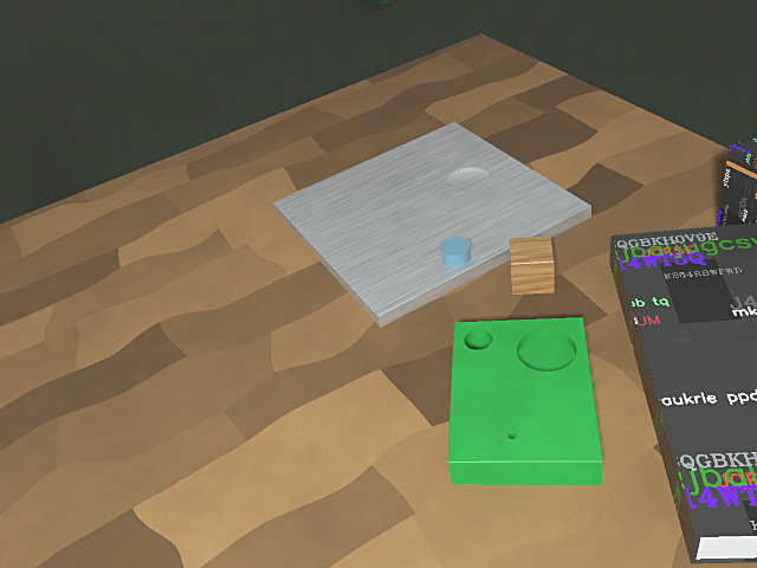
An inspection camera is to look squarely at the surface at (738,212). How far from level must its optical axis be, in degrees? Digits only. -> 0
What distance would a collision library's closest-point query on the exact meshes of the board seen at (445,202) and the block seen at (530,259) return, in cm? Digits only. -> 0.9
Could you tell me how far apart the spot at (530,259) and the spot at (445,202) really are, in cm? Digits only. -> 12.4
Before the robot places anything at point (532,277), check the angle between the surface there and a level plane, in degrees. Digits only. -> 90
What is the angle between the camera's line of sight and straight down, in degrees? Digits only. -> 50
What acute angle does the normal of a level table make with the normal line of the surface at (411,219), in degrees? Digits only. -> 0
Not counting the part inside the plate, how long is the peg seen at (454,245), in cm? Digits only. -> 1.1
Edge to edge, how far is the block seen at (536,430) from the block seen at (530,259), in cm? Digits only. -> 4.8
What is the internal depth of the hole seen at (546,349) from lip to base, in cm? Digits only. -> 0.8
